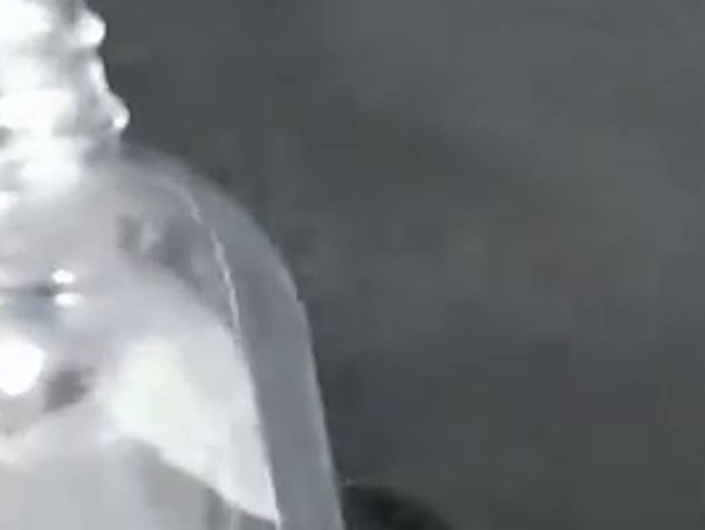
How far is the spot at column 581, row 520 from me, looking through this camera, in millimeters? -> 136 millimeters
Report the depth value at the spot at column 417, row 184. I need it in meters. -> 0.120 meters
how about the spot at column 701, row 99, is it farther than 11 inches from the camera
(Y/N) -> N
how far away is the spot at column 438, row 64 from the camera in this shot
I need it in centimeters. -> 11.6 centimeters
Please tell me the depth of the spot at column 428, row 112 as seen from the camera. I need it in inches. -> 4.6 inches
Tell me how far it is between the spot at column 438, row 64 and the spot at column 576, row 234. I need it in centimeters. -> 2.2 centimeters
